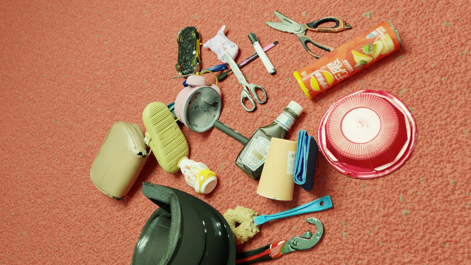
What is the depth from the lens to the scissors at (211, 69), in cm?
87.3
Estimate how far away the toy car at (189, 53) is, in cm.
96.0
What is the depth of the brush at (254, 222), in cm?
73.1
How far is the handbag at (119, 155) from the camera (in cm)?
92.2
